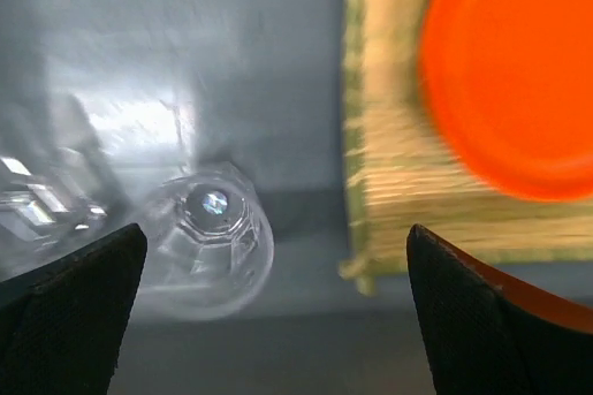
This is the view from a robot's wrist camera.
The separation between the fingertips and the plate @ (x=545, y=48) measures 0.188 m.
